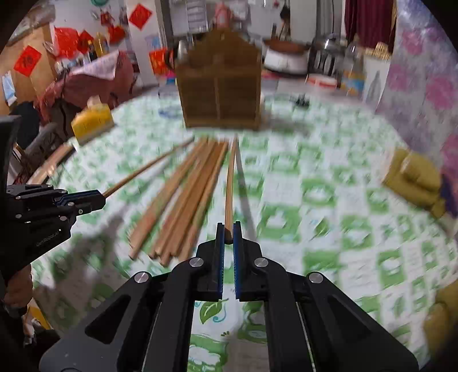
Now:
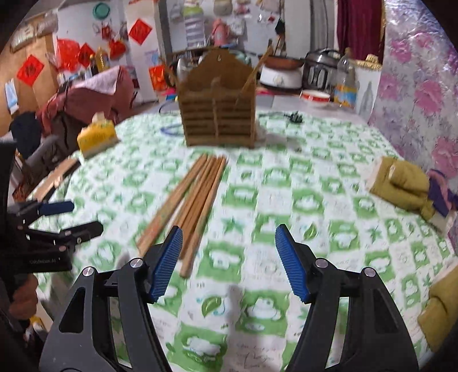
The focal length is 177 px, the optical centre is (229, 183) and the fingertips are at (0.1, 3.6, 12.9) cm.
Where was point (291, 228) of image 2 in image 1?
[300, 222]
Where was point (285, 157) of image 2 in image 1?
[293, 142]
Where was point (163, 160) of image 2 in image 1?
[160, 143]
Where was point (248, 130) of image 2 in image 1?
[252, 111]
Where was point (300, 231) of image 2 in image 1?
[310, 226]
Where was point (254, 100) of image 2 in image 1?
[259, 80]
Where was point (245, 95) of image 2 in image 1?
[250, 74]
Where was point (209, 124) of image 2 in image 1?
[211, 105]
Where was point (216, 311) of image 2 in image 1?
[216, 317]
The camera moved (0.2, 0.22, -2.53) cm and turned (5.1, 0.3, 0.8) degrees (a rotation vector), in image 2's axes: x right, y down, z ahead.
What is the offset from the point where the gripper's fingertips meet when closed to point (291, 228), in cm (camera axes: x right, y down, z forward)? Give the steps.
Same point in image 1: (300, 222)
Lens distortion: too large to triangulate
Estimated depth ≈ 18.9 cm
Right of the camera ≈ 7.1 cm
Down from the camera ≈ 5.2 cm
Offset = (right, down, depth) - fingertips = (7.1, 5.2, 18.9) - (0.1, 3.6, 12.9) = (7.0, 1.6, 6.0) cm
Between the fingers? no
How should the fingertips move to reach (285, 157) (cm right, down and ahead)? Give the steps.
Same point in image 1: (293, 142)
Lens distortion: small
With the camera's turn undone = (293, 142) rotated by (-5.1, -0.3, -0.8) degrees = (290, 158)
Disparity in x = 290 - 285 = 5 px, too small to triangulate
Estimated depth ≈ 30.4 cm
Right of the camera ≈ 10.1 cm
Down from the camera ≈ -4.7 cm
Offset = (right, down, depth) - fingertips = (10.1, -4.7, 30.4) - (0.1, 3.6, 12.9) = (10.0, -8.3, 17.5) cm
Between the fingers? no
